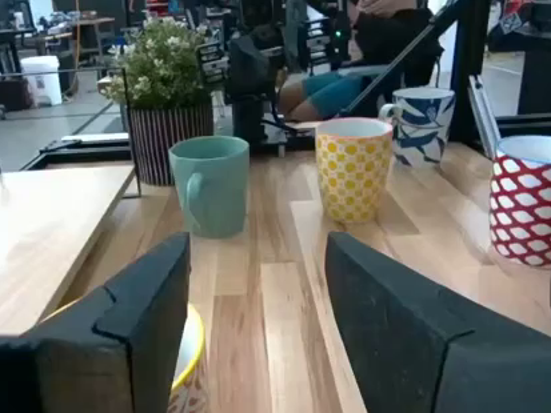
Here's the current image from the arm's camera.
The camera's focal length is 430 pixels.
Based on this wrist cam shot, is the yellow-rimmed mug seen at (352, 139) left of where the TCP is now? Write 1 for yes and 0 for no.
0

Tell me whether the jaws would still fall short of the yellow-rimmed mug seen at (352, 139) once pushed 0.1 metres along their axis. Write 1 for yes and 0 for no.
1

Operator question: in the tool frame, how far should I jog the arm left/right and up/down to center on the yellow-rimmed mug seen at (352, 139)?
0.124 metres right; 0.063 metres down

